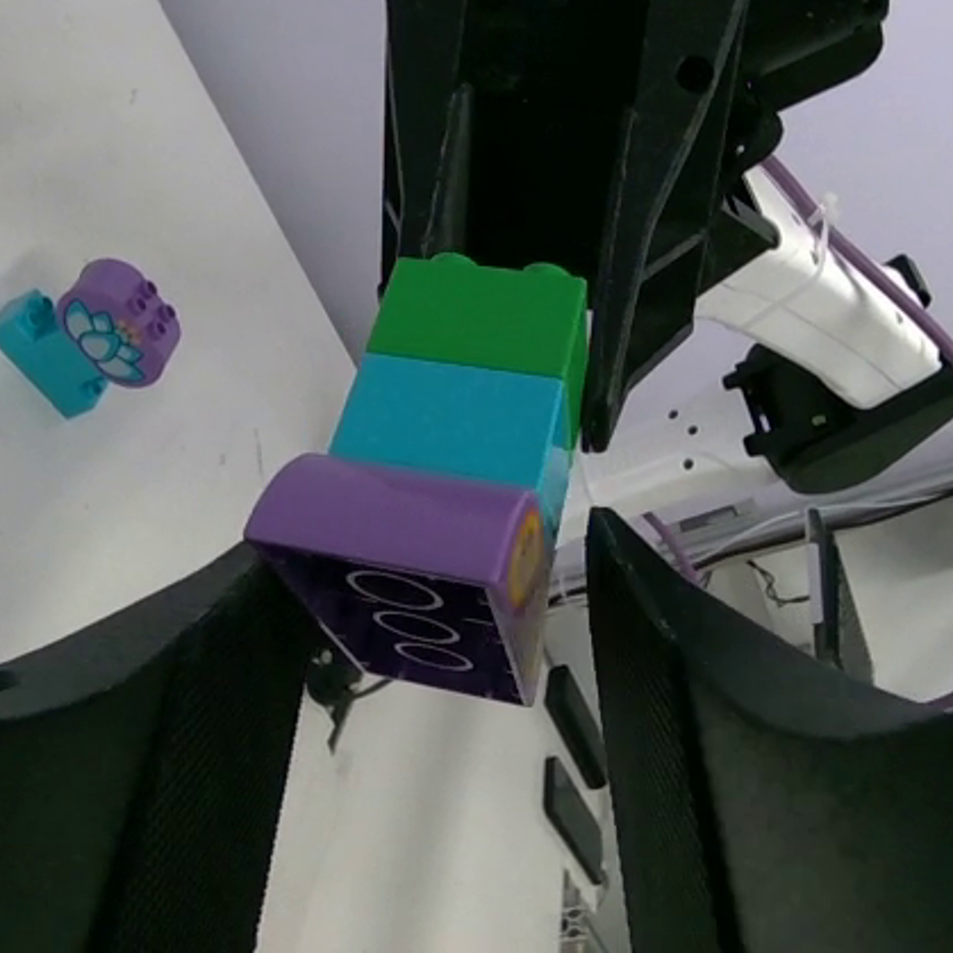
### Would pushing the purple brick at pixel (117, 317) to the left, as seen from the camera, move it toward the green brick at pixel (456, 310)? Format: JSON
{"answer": "no"}

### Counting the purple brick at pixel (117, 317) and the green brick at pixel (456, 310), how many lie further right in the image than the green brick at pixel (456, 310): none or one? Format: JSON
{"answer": "none"}

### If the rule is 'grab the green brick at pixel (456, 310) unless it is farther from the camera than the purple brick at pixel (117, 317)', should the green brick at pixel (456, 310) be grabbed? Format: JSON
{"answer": "yes"}

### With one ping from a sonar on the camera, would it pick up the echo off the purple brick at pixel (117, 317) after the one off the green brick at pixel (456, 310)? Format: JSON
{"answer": "yes"}

